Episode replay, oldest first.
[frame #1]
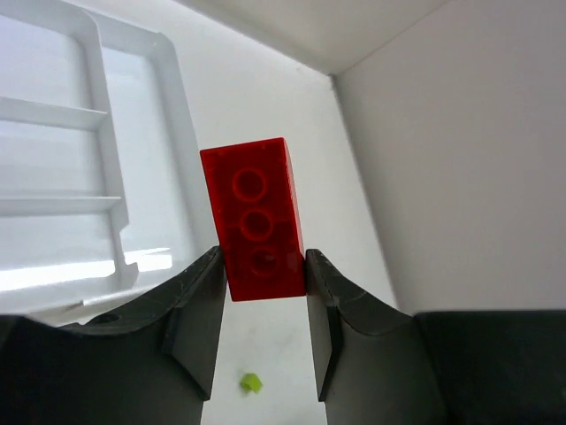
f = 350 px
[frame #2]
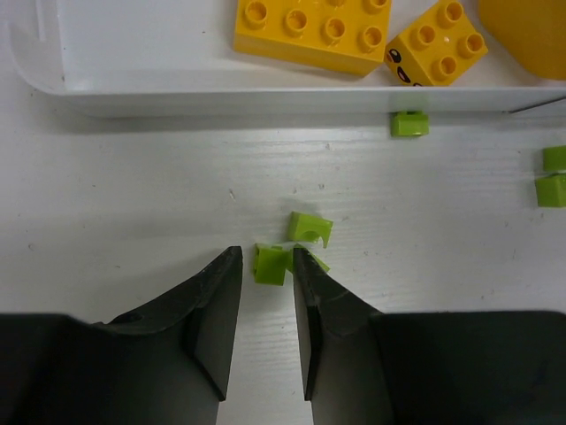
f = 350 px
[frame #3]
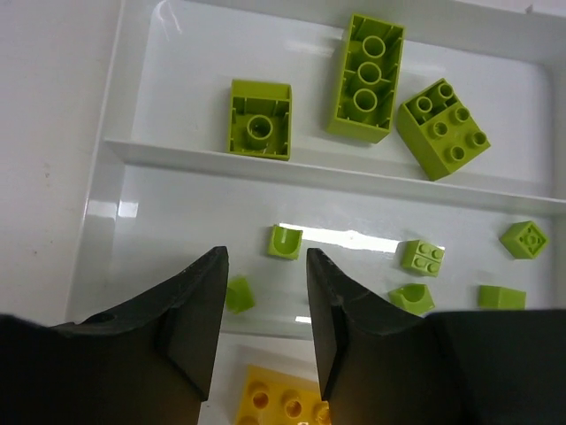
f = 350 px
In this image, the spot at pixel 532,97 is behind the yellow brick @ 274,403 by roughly 6.3 centimeters.
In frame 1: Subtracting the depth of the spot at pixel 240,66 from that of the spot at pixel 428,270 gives 12.4 centimeters.
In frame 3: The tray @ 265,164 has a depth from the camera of 16.7 centimeters.
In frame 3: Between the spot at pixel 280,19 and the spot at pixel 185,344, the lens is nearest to the spot at pixel 185,344.
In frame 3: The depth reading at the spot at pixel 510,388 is 3.0 centimeters.
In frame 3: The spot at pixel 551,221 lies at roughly 21.1 centimeters from the camera.
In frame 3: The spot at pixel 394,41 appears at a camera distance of 19.4 centimeters.
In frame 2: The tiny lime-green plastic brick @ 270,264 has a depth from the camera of 15.2 centimeters.
